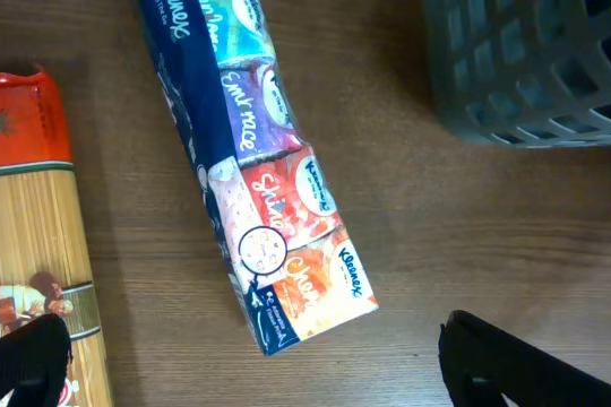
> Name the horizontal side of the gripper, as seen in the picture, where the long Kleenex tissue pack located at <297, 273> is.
right
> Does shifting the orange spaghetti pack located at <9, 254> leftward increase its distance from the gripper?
Yes
